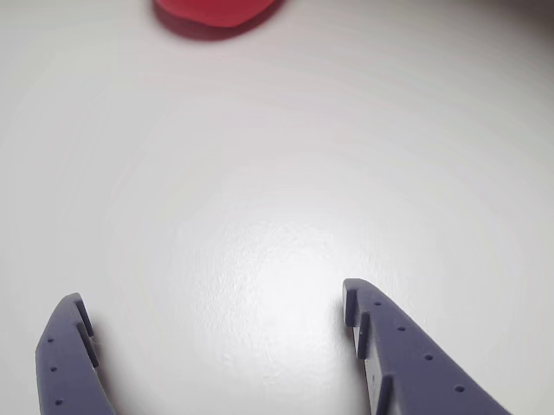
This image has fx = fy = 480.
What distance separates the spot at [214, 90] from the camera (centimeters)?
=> Its depth is about 16 cm.
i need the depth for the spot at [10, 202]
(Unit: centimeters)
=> 14 cm or so.
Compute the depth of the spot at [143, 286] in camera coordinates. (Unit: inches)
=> The depth is 5 in.
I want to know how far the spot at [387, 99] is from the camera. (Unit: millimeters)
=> Estimated at 161 mm.
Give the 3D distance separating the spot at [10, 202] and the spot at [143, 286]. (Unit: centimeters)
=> Roughly 7 cm in a straight line.
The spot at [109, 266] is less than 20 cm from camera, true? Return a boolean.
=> true
